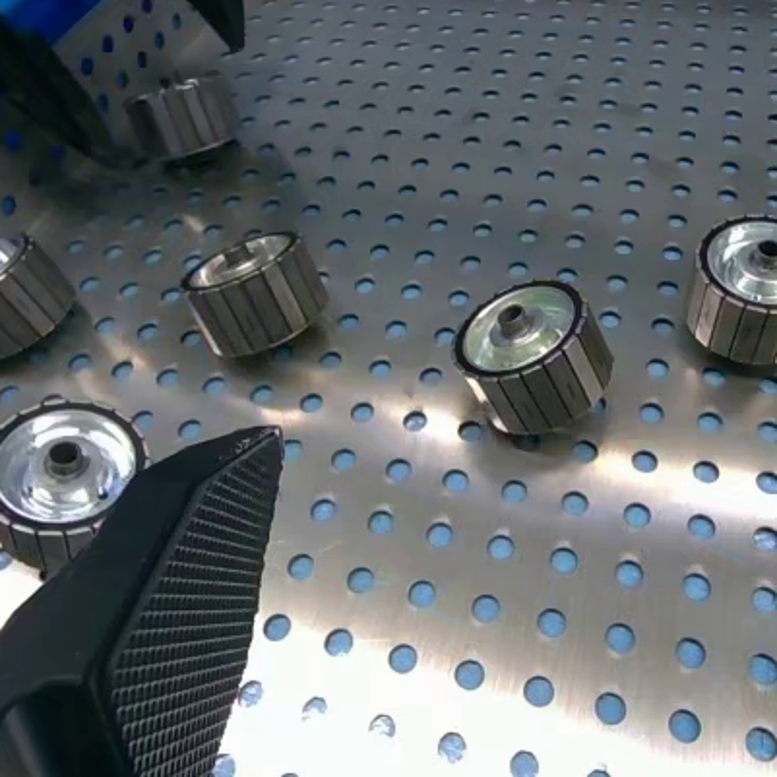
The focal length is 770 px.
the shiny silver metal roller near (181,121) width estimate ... 0.027 m
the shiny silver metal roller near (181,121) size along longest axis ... 0.041 m
